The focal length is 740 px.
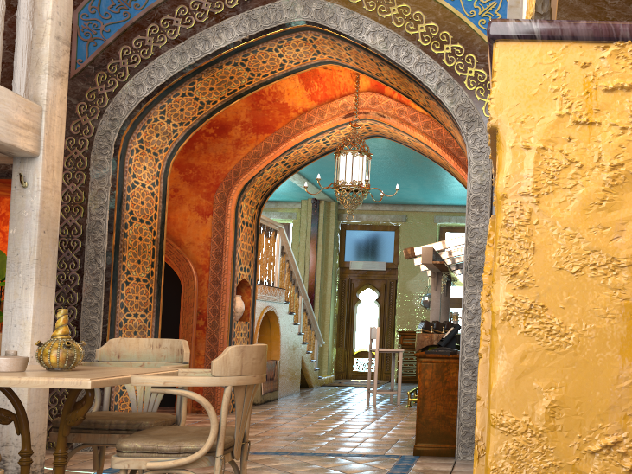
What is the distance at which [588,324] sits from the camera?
1539 mm

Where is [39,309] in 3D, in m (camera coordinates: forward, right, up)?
(6.06, -1.96, -0.55)

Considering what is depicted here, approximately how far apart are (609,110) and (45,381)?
3129 millimetres

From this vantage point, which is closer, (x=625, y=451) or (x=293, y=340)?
(x=625, y=451)

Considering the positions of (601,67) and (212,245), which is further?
(212,245)

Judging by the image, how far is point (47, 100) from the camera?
620 centimetres

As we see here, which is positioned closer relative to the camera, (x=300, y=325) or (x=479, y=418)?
(x=479, y=418)

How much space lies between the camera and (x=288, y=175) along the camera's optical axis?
1239 cm

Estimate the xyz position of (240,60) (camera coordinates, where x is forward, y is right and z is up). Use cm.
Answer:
(854, -78, 185)

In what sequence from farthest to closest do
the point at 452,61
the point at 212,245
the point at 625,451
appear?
the point at 212,245, the point at 452,61, the point at 625,451

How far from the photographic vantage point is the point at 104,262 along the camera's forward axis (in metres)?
8.16

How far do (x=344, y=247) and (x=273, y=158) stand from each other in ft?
26.0

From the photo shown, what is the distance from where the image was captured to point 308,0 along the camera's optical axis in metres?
8.00

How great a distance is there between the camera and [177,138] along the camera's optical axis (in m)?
9.29

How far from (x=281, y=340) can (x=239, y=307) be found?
2.20 metres

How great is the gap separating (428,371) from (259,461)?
1.81 metres

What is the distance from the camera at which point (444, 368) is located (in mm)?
7338

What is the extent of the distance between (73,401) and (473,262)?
4.09m

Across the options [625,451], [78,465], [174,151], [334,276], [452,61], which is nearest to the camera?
[625,451]

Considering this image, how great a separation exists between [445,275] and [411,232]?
18.4ft

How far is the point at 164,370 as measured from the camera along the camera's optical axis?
4.58 meters

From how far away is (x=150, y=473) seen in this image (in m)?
4.01

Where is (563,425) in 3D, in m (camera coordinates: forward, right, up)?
(1.52, 0.54, -0.41)
